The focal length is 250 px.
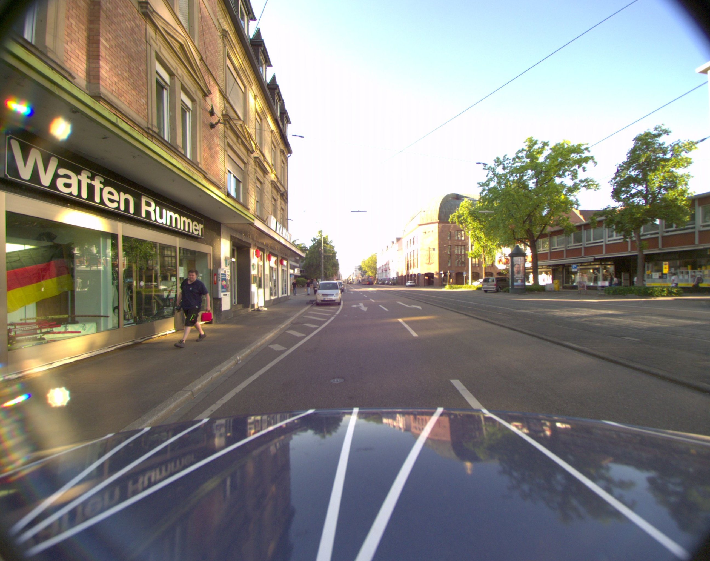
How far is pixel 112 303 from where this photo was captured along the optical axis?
4937mm

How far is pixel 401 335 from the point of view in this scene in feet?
24.2

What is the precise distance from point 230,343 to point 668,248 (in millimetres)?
34648

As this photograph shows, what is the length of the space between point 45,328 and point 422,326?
28.7 ft

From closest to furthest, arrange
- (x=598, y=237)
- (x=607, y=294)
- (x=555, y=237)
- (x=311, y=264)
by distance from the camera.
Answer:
(x=607, y=294)
(x=598, y=237)
(x=555, y=237)
(x=311, y=264)

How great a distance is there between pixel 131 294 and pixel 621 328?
1365 centimetres

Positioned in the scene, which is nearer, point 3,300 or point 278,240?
point 3,300

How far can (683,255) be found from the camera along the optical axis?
22304mm

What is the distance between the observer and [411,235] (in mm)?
74600

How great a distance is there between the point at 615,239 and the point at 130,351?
142 feet

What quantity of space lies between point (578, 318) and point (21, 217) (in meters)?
14.4

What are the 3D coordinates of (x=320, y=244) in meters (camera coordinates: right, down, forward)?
(-9.15, -9.80, 63.26)

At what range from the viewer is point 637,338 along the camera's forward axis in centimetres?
622

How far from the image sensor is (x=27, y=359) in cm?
360

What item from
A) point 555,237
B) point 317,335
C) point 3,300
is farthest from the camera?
point 555,237

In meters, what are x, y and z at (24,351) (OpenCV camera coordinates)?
(-5.24, 1.08, 3.93)

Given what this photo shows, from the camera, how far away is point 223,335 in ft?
25.1

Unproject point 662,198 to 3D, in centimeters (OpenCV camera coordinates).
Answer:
(2392, -662, 1950)

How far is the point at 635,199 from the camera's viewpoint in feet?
71.7

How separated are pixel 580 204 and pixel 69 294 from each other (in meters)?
39.8

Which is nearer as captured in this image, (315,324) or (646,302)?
(315,324)

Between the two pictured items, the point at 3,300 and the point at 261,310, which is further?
the point at 261,310

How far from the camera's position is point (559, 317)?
31.4 ft
